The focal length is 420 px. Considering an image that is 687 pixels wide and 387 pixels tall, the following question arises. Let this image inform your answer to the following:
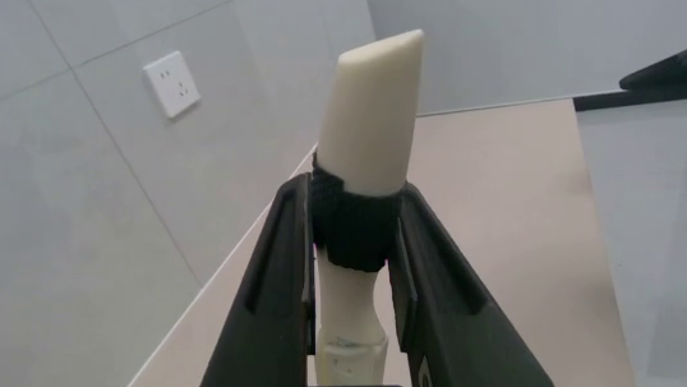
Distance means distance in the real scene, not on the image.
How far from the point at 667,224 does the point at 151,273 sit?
6.000 feet

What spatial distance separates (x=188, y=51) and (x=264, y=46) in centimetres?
24.8

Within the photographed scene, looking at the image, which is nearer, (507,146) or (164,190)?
(164,190)

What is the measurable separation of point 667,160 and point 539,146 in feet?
5.156

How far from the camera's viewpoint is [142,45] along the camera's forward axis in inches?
23.82

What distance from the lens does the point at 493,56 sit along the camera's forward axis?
7.006 feet

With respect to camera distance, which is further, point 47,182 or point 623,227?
point 623,227

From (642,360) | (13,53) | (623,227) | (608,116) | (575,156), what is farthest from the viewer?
(608,116)

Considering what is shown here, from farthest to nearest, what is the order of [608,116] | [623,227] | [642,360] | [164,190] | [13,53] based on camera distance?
[608,116], [623,227], [642,360], [164,190], [13,53]

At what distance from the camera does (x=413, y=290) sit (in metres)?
0.077

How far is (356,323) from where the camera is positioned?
0.117m

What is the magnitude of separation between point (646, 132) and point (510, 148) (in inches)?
71.67

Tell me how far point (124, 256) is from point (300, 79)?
2.118ft

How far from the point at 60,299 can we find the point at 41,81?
0.258 metres

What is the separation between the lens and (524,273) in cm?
56.3

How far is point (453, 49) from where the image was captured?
205.3 centimetres

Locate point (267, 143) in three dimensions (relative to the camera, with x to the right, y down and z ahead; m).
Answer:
(-0.165, -0.106, 0.886)

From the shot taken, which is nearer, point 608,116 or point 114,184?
point 114,184

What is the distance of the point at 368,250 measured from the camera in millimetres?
97

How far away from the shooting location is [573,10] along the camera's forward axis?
2.047 meters

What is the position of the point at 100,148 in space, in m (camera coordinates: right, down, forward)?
(-0.320, -0.059, 0.526)

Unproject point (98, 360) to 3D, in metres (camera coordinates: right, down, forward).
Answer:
(-0.309, 0.211, 0.493)

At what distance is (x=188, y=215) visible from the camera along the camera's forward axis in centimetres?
65.7
